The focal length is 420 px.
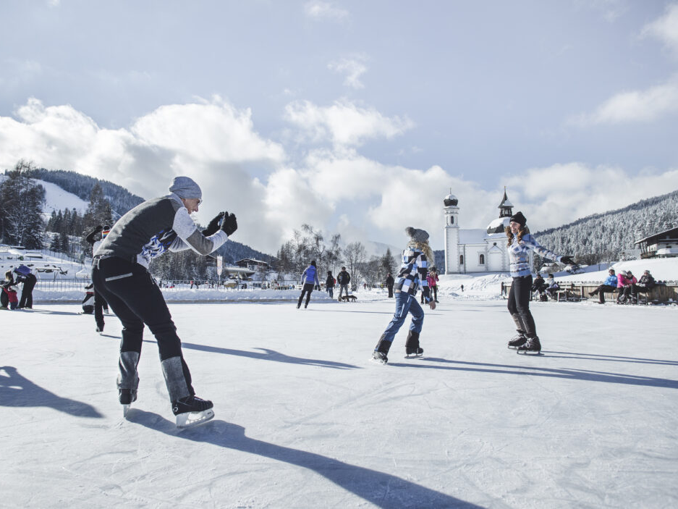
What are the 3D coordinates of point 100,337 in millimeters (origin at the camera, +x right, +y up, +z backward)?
(-3610, -1250, -6351)

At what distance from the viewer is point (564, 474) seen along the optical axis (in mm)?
1819

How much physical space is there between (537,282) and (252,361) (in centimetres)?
1962

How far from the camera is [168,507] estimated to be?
5.08 feet

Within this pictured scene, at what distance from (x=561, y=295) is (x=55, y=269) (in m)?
51.8

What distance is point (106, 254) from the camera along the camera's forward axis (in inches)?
102

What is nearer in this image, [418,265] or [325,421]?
[325,421]

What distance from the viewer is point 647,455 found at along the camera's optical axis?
2.02 m

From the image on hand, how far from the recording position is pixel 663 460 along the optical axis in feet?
6.42

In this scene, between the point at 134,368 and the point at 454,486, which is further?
the point at 134,368

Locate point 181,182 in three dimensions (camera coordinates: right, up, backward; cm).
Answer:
(-105, 48, -281)

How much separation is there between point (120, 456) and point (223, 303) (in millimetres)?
17866

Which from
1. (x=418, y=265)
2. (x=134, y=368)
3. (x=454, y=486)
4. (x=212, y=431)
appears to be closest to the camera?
(x=454, y=486)

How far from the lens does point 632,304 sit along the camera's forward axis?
16.8 m

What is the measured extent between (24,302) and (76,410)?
13.2 meters

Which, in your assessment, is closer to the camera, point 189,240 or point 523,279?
point 189,240

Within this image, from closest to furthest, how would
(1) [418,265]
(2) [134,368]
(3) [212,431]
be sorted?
(3) [212,431] → (2) [134,368] → (1) [418,265]

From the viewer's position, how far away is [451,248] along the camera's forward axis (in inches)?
3046

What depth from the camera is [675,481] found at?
1740 mm

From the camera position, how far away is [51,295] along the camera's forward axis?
18.7 metres

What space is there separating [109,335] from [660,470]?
687 cm

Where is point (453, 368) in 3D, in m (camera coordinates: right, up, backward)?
(1.13, -1.12, -4.15)

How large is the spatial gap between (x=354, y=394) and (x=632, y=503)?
72.2 inches
